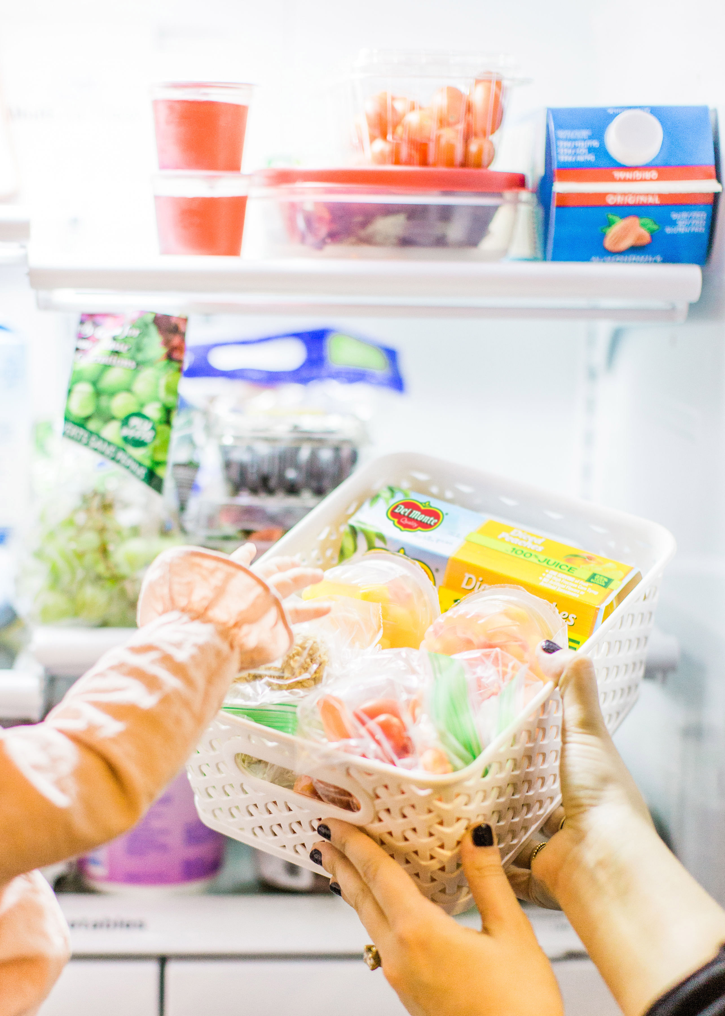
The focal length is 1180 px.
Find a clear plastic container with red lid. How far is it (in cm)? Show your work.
Position in the image: (385, 212)
Edge pixels: (249, 212), (517, 210)
Span in the image = sqrt((517 - 249)^2 + (212 - 210)^2) = 268 px
True span: about 21.2 cm
Depth = focal length * true span / span in the image = 1180 * 21.2 / 268 = 93.3 cm
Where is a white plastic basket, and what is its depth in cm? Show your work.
Position in the image: (501, 766)
Edge pixels: (281, 855), (623, 514)
Span in the image = sqrt((623 - 281)^2 + (855 - 514)^2) = 483 px
True span: about 31.8 cm
Depth = focal length * true span / span in the image = 1180 * 31.8 / 483 = 77.7 cm
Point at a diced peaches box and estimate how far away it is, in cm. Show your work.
Position in the image: (488, 557)
Edge pixels: (351, 517), (623, 596)
Span in the image = sqrt((623 - 351)^2 + (596 - 517)^2) = 283 px
True span: about 21.2 cm
Depth = focal length * true span / span in the image = 1180 * 21.2 / 283 = 88.4 cm
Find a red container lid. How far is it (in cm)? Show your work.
Position in the image: (397, 178)
Edge pixels: (255, 176), (525, 180)
Span in the image = sqrt((525 - 255)^2 + (180 - 176)^2) = 270 px
True span: about 21.0 cm
Depth = focal length * true span / span in the image = 1180 * 21.0 / 270 = 91.8 cm
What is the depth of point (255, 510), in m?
1.08
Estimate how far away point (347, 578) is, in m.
0.84
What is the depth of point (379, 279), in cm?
90.3
